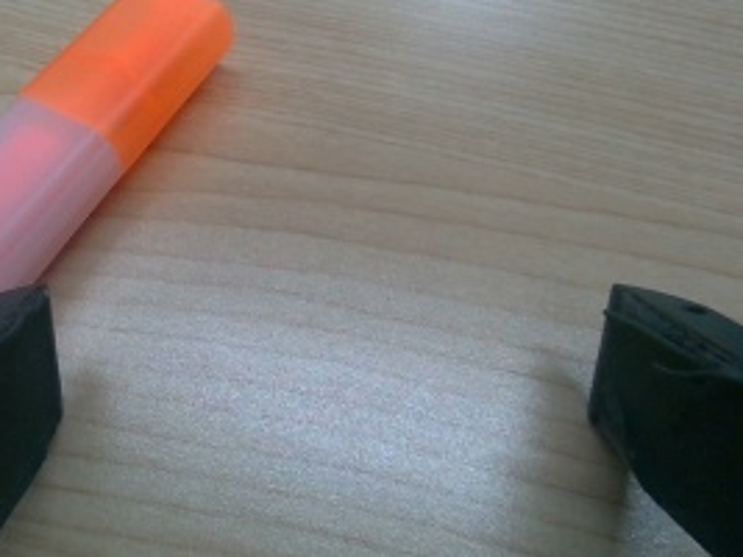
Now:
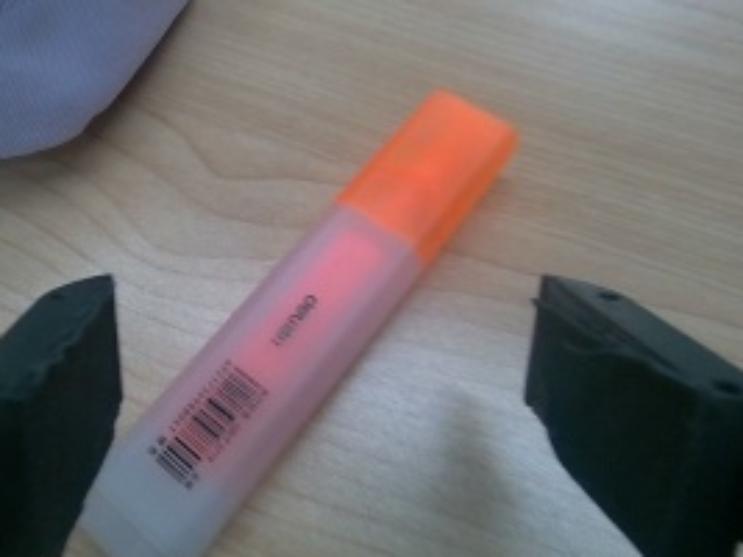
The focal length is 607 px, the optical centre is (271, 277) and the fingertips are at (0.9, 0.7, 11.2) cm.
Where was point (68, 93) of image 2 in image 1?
out of view
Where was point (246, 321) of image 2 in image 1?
out of view
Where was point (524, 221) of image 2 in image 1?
[256, 112]
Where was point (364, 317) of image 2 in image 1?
[42, 215]
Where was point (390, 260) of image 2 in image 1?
[72, 149]
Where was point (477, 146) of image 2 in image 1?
[182, 25]
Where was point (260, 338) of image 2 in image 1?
out of view
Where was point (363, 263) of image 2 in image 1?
[39, 155]
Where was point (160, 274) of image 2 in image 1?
out of view
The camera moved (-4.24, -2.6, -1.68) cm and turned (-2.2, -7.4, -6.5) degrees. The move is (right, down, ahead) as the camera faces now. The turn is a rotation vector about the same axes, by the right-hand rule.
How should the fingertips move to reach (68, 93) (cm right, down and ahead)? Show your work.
Match in image 1: out of view, so can't triangulate
Estimated depth ≈ 14.1 cm
Right of the camera = (x - centre x) * depth / focal length = (68 - 271) * 14.1 / 607 = -4.7 cm
Down from the camera = (y - centre y) * depth / focal length = (93 - 277) * 14.1 / 607 = -4.3 cm
From the fingertips = (right, down, depth) - fingertips = (-4.7, -4.3, 14.1) - (0.9, 0.7, 11.2) = (-5.6, -5.0, 2.9) cm
Between the fingers? no
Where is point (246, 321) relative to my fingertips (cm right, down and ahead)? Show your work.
Match in image 1: out of view, so can't triangulate
Estimated depth ≈ 12.1 cm
Right of the camera = (x - centre x) * depth / focal length = (246 - 271) * 12.1 / 607 = -0.5 cm
Down from the camera = (y - centre y) * depth / focal length = (321 - 277) * 12.1 / 607 = 0.9 cm
From the fingertips = (right, down, depth) - fingertips = (-0.5, 0.9, 12.1) - (0.9, 0.7, 11.2) = (-1.4, 0.2, 0.9) cm
Between the fingers? maybe
